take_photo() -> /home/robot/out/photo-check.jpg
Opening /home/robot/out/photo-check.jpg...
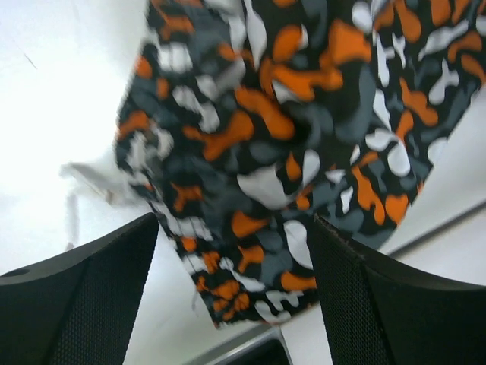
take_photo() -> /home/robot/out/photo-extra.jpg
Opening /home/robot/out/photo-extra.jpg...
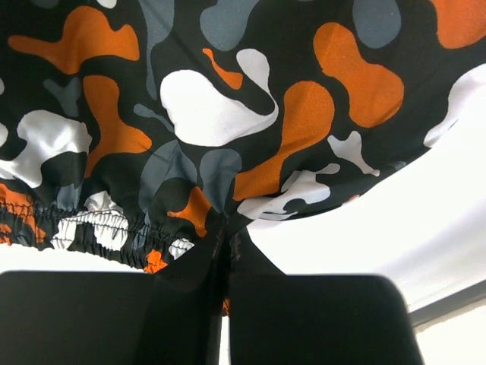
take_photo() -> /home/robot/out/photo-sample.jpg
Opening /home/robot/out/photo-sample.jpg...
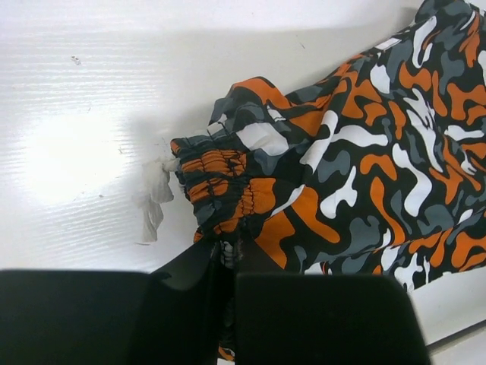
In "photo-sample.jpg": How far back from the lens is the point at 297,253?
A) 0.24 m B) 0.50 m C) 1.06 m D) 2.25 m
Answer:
A) 0.24 m
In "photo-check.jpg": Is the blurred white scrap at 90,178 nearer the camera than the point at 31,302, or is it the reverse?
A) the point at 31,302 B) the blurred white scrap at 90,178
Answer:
A) the point at 31,302
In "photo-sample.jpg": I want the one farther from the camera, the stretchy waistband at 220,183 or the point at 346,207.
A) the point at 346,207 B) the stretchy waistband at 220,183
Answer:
A) the point at 346,207
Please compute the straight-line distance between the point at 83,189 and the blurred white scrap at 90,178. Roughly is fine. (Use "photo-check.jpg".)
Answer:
0.01 m
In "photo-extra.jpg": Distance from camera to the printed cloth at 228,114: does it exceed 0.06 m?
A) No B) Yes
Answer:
B) Yes
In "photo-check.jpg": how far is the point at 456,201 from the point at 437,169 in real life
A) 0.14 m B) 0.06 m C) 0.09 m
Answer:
B) 0.06 m
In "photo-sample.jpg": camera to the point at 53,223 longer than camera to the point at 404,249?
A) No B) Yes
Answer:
A) No
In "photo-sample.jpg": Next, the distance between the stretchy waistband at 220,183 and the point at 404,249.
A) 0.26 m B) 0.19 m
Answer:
A) 0.26 m
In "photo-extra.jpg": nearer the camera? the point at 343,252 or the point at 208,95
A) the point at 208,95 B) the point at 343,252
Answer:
A) the point at 208,95
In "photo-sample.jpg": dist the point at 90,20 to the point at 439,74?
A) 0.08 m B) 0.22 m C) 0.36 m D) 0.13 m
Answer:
C) 0.36 m
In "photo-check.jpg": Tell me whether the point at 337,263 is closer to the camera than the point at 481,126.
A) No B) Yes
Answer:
B) Yes
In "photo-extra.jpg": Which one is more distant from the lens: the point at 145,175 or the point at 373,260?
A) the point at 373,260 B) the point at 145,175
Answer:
A) the point at 373,260
